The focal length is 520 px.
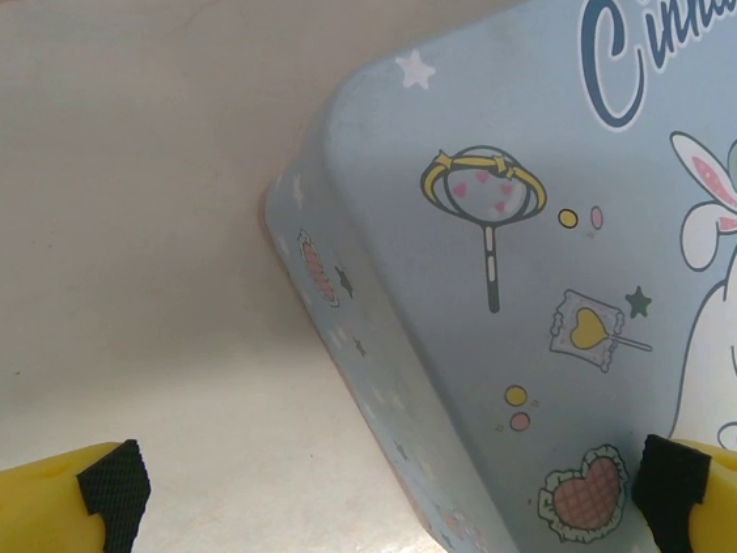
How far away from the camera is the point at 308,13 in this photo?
0.482 ft

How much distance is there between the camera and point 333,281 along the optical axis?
101 mm

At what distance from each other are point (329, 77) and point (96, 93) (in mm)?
61

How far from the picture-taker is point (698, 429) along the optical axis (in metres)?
0.10

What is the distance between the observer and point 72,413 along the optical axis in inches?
4.89

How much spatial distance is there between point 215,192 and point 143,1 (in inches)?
2.02

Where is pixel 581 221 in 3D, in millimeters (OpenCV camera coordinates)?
(36, -9, 86)

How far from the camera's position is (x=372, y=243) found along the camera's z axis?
0.07 m

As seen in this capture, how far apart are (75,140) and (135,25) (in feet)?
0.11

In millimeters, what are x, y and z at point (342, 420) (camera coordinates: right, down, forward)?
(-7, 41, 148)

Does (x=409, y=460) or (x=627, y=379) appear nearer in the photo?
(x=627, y=379)

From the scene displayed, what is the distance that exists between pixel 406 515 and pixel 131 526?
3.44 inches

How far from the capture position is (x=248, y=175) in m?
0.14

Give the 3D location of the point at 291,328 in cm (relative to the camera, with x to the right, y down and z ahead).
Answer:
(-2.1, 1.5, 14.3)

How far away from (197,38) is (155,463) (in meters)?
0.11

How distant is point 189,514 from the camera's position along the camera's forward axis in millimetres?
133

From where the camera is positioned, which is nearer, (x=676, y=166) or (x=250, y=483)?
(x=676, y=166)

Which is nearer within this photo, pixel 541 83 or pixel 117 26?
pixel 541 83

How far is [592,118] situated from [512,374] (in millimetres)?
46

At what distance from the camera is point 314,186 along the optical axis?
82 millimetres

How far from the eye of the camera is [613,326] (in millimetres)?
88
